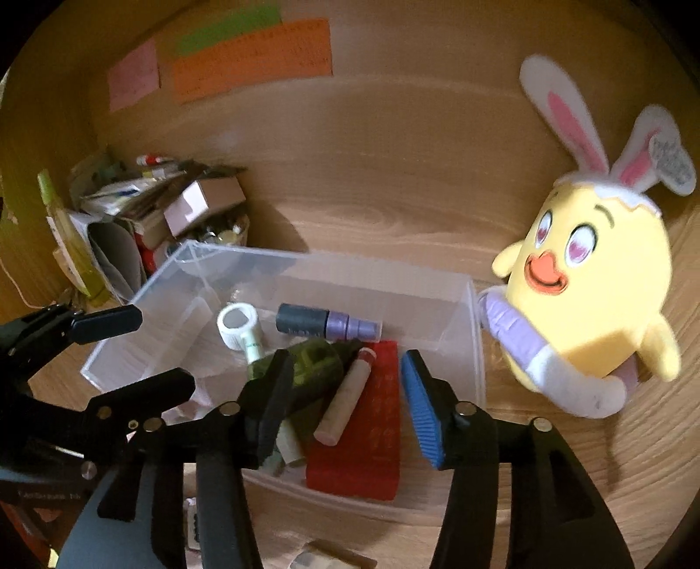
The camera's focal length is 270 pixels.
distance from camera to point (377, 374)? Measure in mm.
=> 200 mm.
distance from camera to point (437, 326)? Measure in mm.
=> 223 mm.
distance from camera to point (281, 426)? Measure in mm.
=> 163 mm.
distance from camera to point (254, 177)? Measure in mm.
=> 284 mm.
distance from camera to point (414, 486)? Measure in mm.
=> 146 mm.
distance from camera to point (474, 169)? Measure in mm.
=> 213 mm.
